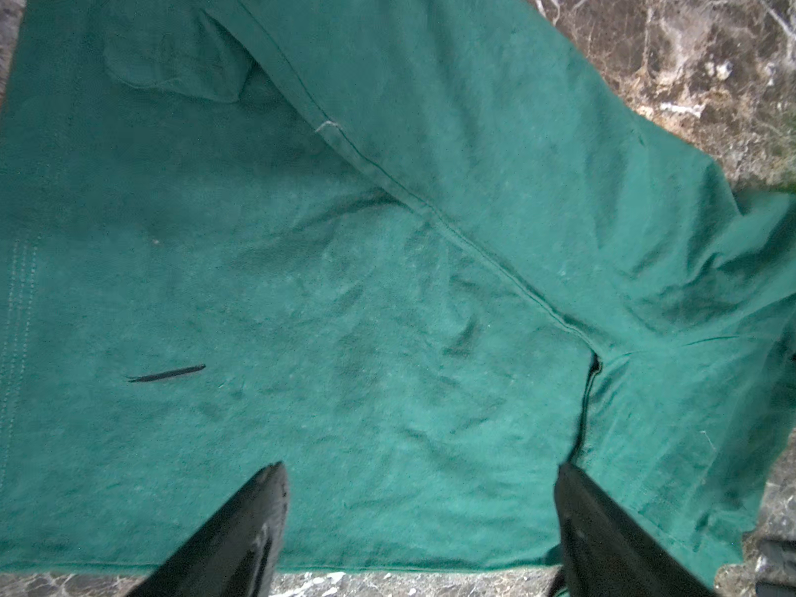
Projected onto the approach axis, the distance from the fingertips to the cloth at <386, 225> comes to 12 centimetres.
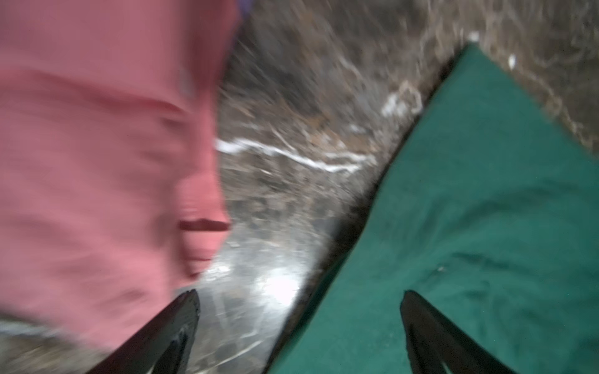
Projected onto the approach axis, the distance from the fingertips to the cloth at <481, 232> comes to 7 centimetres.
